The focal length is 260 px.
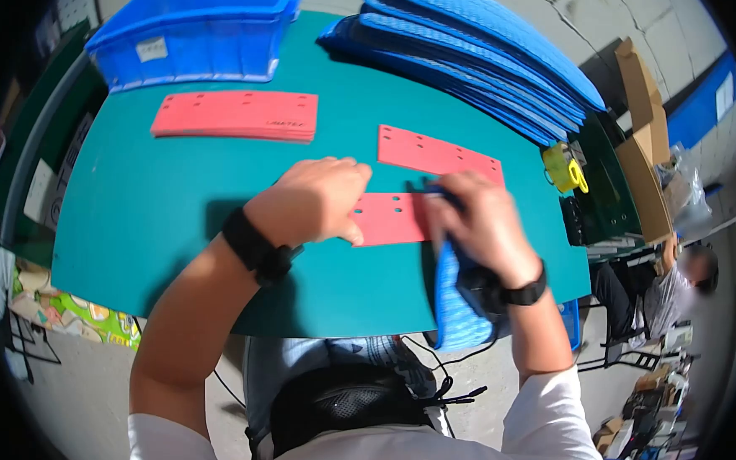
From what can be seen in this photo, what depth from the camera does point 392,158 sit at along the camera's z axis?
1.073 feet

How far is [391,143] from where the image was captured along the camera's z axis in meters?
0.334

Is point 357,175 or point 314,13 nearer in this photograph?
point 357,175

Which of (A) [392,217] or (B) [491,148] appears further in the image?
(B) [491,148]

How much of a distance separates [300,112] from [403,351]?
44.2cm

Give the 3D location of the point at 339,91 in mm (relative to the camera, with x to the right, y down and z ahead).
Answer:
(-45, -207, 344)

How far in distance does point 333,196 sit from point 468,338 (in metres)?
0.246

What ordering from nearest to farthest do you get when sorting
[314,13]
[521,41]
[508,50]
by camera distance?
[521,41] → [508,50] → [314,13]

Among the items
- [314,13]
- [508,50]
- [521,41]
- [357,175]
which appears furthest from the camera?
[314,13]

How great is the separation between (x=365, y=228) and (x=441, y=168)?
15.1 centimetres

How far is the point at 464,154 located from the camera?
0.373 metres

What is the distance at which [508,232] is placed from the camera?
0.222 meters

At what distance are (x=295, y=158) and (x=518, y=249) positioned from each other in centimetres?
26.8

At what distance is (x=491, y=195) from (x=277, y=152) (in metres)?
0.243

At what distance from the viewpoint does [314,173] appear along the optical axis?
20.9 centimetres

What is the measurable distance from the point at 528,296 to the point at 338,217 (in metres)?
0.200

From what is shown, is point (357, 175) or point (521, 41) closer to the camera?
point (357, 175)

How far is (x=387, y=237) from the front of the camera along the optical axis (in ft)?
0.953

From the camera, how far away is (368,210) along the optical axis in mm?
296

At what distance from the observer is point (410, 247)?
0.298 metres

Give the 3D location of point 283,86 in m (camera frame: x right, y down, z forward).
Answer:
(-0.126, -0.208, 0.319)

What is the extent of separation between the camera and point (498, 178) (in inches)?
15.10

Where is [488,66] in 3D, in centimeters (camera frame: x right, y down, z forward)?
(19.5, -26.7, 32.4)
